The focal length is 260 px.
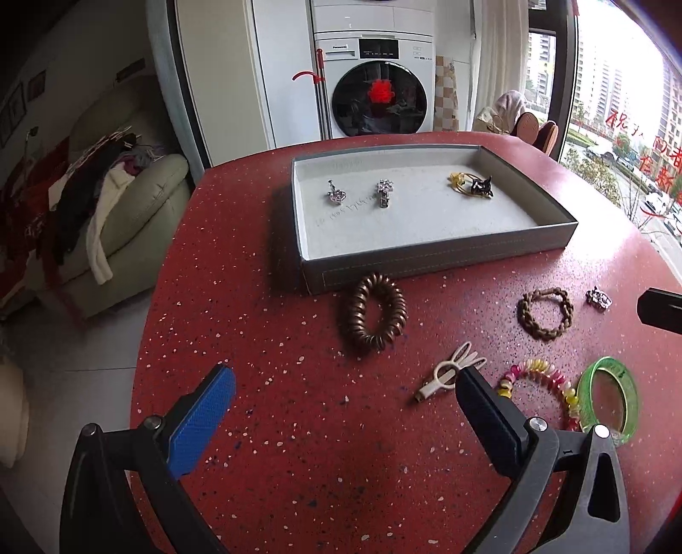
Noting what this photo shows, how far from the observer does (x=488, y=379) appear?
0.14m

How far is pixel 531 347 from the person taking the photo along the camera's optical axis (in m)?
0.15

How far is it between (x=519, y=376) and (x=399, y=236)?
15.7 centimetres

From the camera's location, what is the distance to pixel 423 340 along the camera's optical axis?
16.9 cm

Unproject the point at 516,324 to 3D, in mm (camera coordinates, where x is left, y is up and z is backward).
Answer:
(-131, -25, -168)

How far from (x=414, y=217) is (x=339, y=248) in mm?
86

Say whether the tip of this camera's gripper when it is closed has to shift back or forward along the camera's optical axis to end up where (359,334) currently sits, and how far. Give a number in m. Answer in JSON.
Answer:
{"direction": "forward", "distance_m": 0.035}

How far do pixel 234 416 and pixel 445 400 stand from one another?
131 mm

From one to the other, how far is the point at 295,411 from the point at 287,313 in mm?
74

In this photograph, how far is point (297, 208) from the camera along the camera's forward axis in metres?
0.23

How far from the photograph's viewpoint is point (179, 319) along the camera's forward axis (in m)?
0.20

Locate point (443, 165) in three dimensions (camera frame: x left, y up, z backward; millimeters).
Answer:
(-149, 189, -343)

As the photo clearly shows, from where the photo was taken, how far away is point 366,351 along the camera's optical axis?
0.17m

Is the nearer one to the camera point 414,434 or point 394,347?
point 414,434

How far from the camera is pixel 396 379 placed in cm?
15.3

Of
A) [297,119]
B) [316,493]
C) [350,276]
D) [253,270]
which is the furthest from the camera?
[297,119]

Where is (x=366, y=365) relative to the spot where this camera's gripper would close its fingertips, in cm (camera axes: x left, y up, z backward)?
(-1.4, -1.2, -3.1)

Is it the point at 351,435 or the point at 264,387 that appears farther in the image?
the point at 264,387

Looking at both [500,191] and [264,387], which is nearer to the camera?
[264,387]

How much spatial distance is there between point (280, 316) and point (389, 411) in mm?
103

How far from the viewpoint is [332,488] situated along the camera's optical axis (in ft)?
0.37

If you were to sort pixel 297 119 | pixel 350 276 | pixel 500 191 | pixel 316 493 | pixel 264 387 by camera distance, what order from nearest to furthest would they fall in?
1. pixel 316 493
2. pixel 264 387
3. pixel 350 276
4. pixel 500 191
5. pixel 297 119

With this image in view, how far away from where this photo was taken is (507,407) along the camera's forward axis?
0.239 ft

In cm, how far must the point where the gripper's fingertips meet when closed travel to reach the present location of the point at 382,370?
4.0

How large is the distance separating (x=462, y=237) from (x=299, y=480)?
193mm

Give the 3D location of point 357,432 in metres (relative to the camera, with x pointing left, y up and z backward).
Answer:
(-0.008, -0.080, -0.134)

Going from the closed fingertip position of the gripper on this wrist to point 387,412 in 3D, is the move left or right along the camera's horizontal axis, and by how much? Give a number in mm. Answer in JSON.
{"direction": "right", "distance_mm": 26}
